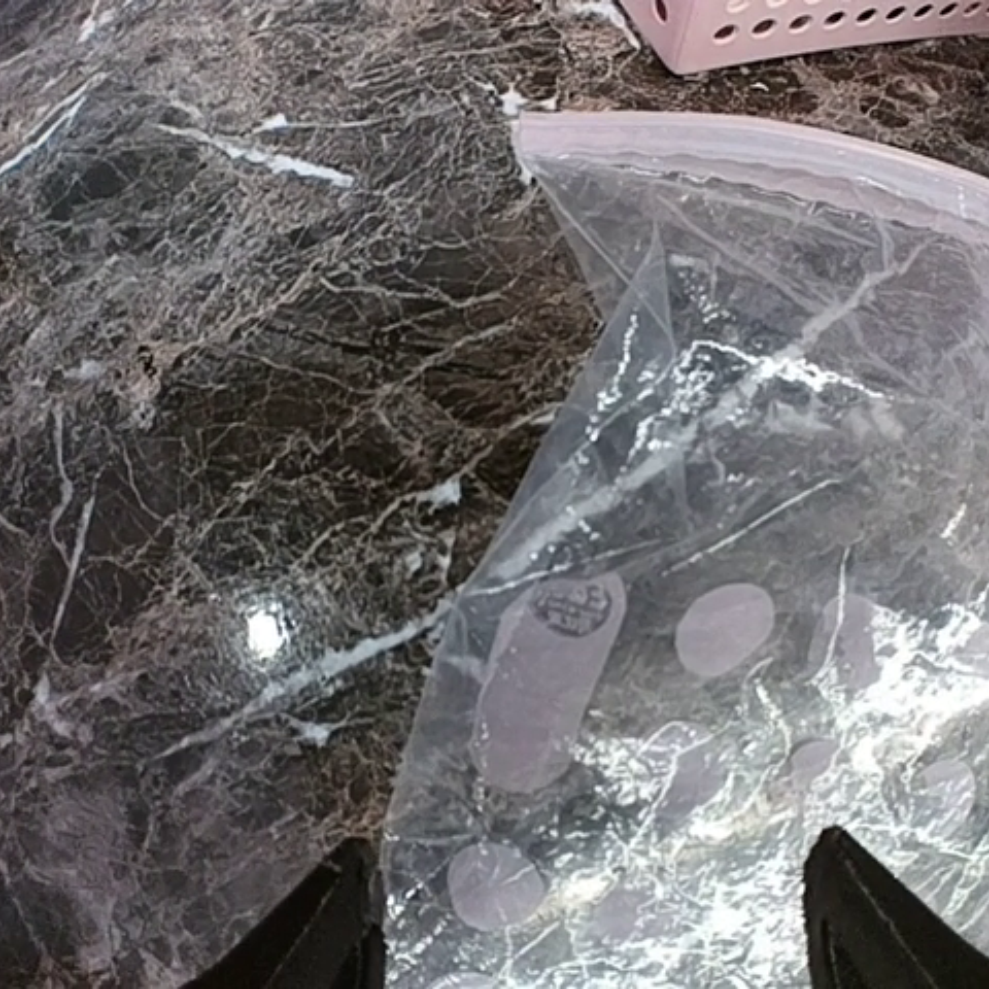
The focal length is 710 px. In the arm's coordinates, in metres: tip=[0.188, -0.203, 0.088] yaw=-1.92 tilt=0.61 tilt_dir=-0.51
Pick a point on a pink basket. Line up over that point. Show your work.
Pink basket: pixel (695, 36)
Where the gripper would land: (560, 770)
Error right in the image ≈ 0.042 m
Error up in the image ≈ 0.210 m
Image right, in the arm's axes = (cos(yaw), sin(yaw)) = (cos(-1.92), sin(-1.92)) = (-0.342, -0.940)
Image up, in the arm's axes = (-sin(yaw), cos(yaw)) = (0.940, -0.342)
Move = error right * image right + error up * image up = 0.042 * (-0.342, -0.940) + 0.210 * (0.940, -0.342) = (0.183, -0.111) m
Goal = tip + move = (0.188, -0.203) + (0.183, -0.111) = (0.371, -0.314) m
Length of the move = sqrt(0.183^2 + (-0.111)^2) = 0.214 m
Lined up to begin with (within 0.02 m)? 0.214 >= 0.02, so no
